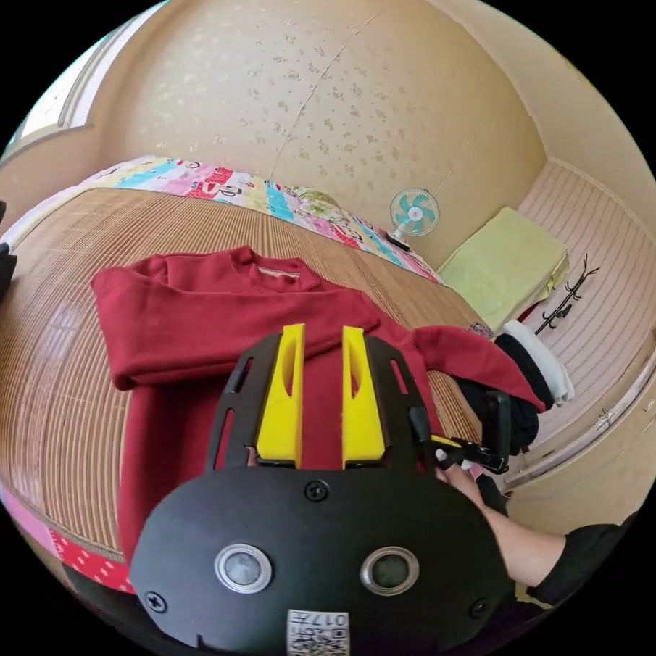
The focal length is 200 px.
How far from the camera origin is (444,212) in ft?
6.593

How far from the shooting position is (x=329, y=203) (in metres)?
1.475

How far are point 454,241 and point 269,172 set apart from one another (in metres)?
2.408

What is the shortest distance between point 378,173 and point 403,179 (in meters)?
0.287

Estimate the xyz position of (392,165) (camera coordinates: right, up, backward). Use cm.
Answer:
(63.6, 159.3, -157.6)

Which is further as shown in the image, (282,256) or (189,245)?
(282,256)

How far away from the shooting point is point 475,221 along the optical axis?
2130 mm

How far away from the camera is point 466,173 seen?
1.637 metres

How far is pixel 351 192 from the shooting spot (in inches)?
68.17

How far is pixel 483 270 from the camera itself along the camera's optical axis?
7.101ft

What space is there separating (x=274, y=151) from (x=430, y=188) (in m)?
1.645

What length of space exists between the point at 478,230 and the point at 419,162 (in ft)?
4.599

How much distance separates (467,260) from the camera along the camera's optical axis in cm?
233.5

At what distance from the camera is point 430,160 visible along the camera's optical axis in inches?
60.74

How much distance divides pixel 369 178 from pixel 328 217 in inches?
31.15

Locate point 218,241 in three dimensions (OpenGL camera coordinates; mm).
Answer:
(-345, 276, -558)

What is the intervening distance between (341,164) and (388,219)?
0.783 meters

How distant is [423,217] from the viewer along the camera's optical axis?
5.490 ft

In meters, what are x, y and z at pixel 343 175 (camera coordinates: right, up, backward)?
(0.146, 1.424, -1.604)
